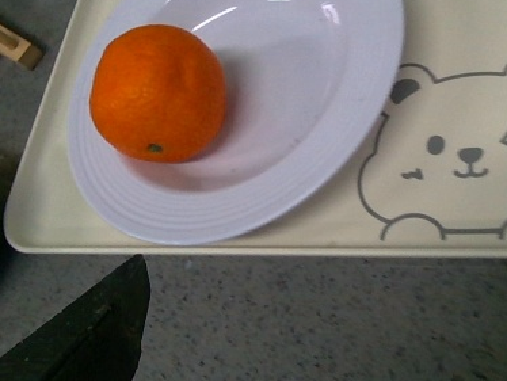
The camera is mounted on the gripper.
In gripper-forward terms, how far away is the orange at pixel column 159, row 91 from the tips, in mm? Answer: Still 181 millimetres.
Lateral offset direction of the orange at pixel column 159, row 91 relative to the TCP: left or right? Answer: Looks like left.
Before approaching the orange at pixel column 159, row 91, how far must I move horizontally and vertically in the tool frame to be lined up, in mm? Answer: Move 89 millimetres to the left and 44 millimetres down.
